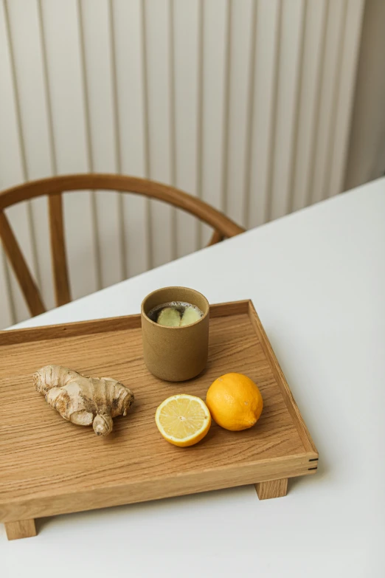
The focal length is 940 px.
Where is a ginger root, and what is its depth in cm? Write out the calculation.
Position in the image: (83, 397)
Edge pixels: (33, 378), (126, 413)
Apparent span = √((126 − 33)² + (413 − 378)²) = 99 px
Actual span ≈ 10.7 cm
Distance from the camera = focal length × actual span ÷ apparent span = 940 × 10.7 ÷ 99 = 101.6 cm
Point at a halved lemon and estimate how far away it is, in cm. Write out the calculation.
Position in the image: (183, 419)
Edge pixels: (155, 414), (209, 425)
Apparent span = √((209 − 155)² + (425 − 414)²) = 55 px
Actual span ≈ 5.9 cm
Distance from the camera = focal length × actual span ÷ apparent span = 940 × 5.9 ÷ 55 = 100.8 cm
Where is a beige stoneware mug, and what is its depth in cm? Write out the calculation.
Position in the image: (175, 340)
Edge pixels: (174, 287), (176, 381)
Apparent span = √((176 − 174)² + (381 − 287)²) = 94 px
Actual span ≈ 10.6 cm
Distance from the camera = focal length × actual span ÷ apparent span = 940 × 10.6 ÷ 94 = 106.0 cm
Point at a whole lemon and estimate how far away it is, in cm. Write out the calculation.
Position in the image: (234, 401)
Edge pixels: (218, 377), (251, 427)
Apparent span = √((251 − 218)² + (427 − 377)²) = 60 px
Actual span ≈ 6.3 cm
Distance from the camera = focal length × actual span ÷ apparent span = 940 × 6.3 ÷ 60 = 98.7 cm
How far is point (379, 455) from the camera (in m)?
1.03
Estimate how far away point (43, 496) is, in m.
0.93
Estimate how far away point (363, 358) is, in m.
1.18
